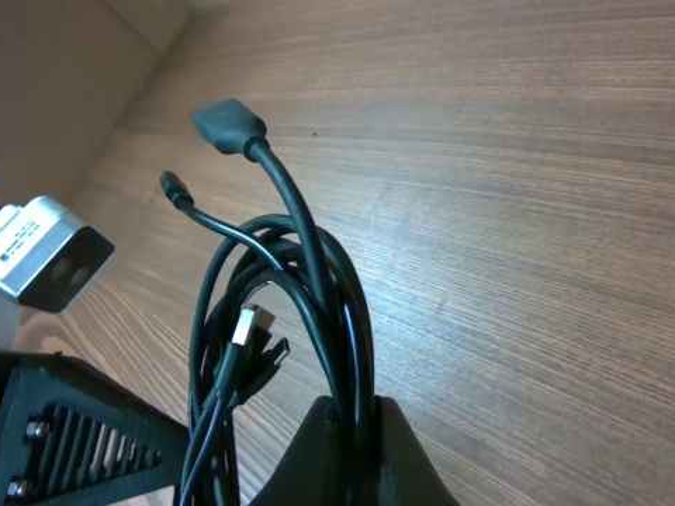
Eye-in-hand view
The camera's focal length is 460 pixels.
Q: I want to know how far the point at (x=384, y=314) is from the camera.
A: The camera is 0.365 meters from the point at (x=384, y=314).
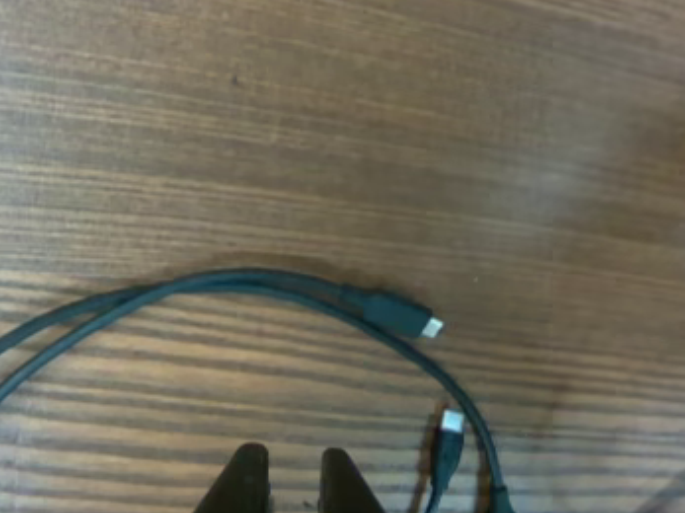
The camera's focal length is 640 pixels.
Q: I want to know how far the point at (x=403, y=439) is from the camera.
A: The camera is 0.234 meters from the point at (x=403, y=439).
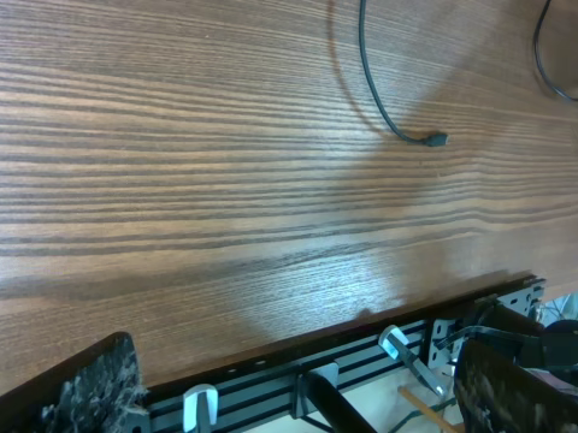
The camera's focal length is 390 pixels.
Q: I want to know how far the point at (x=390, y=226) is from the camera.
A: The camera is 0.392 meters from the point at (x=390, y=226).
